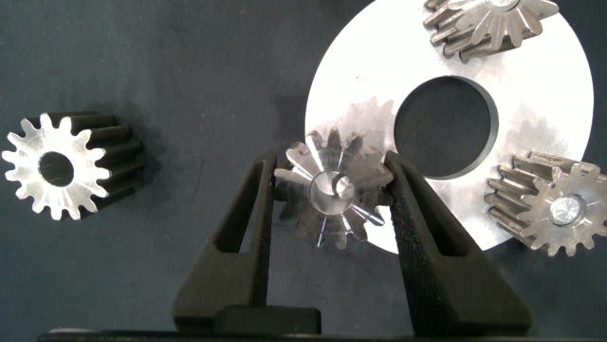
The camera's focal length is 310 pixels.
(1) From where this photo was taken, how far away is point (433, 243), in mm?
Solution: 80 millimeters
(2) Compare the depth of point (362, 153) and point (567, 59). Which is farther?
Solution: point (567, 59)
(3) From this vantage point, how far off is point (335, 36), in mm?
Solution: 148 millimeters
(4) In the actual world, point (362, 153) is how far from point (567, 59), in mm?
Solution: 119 millimeters
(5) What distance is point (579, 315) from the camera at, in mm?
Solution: 180 millimeters
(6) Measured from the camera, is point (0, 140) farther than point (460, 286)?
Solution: yes
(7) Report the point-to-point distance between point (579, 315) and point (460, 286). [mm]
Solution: 178 millimeters
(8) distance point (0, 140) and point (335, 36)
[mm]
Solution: 187 millimeters
